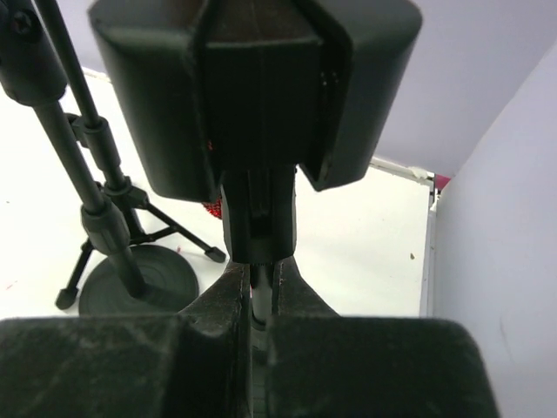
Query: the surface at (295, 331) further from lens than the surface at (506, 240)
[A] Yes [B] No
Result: B
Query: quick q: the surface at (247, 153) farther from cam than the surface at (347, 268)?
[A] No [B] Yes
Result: A
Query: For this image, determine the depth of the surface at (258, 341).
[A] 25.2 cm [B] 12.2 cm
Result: B
